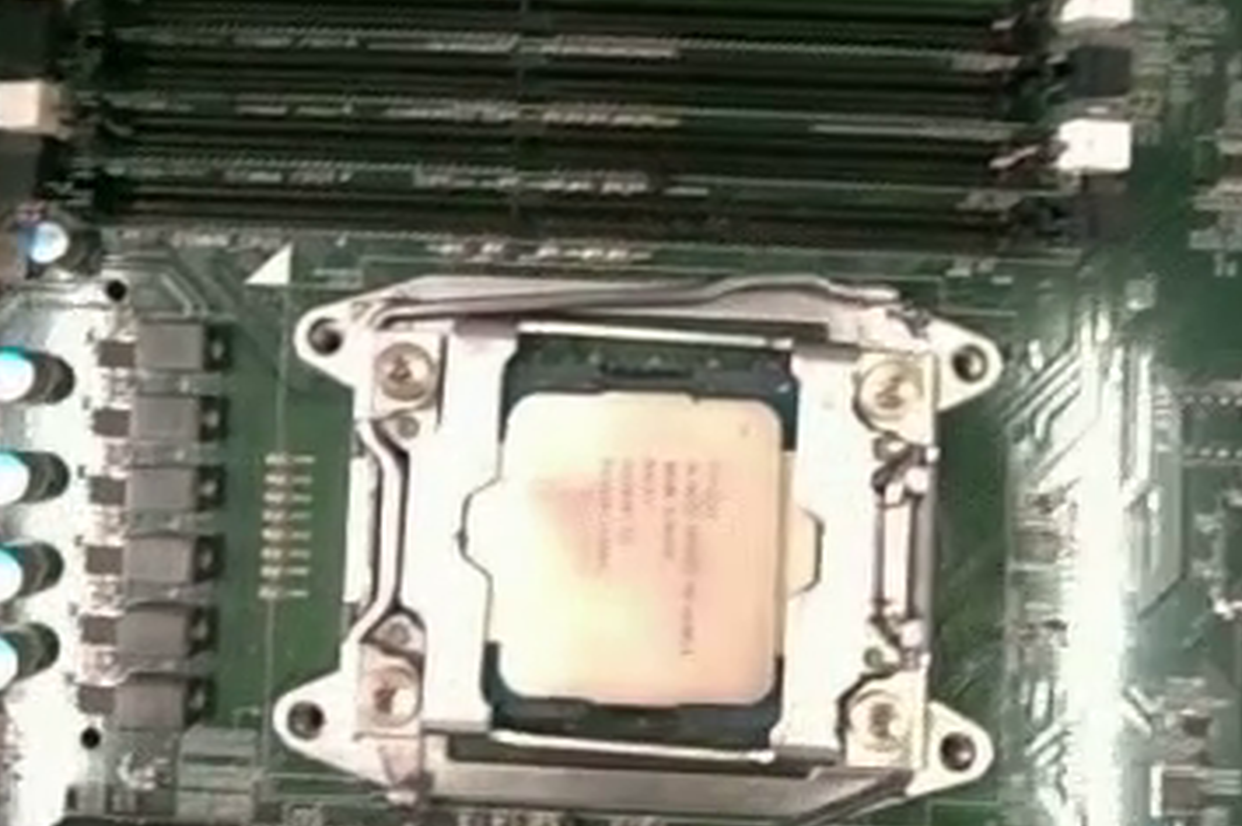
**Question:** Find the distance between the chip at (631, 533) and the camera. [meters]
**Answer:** That's 0.20 m.

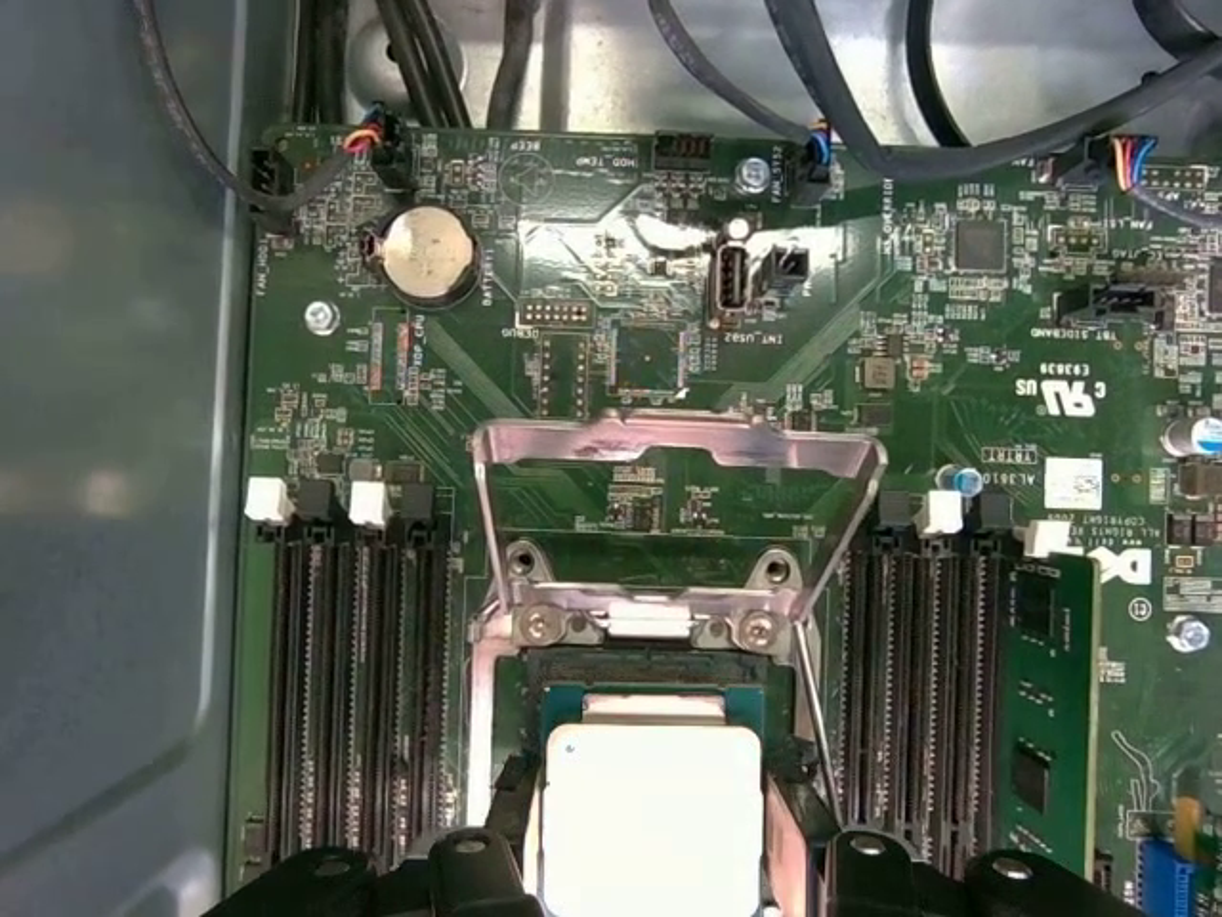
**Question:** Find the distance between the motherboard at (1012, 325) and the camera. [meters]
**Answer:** That's 0.17 m.

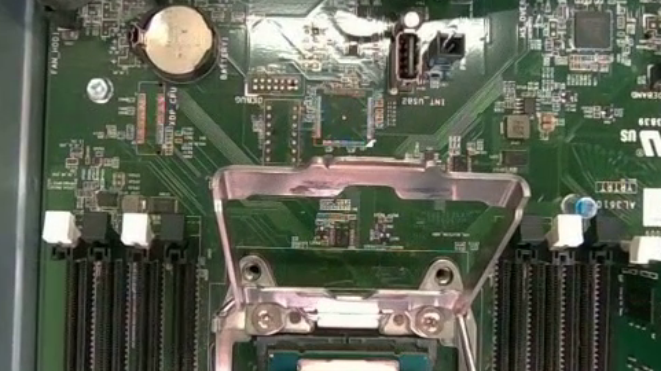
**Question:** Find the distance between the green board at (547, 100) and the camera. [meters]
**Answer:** That's 0.16 m.

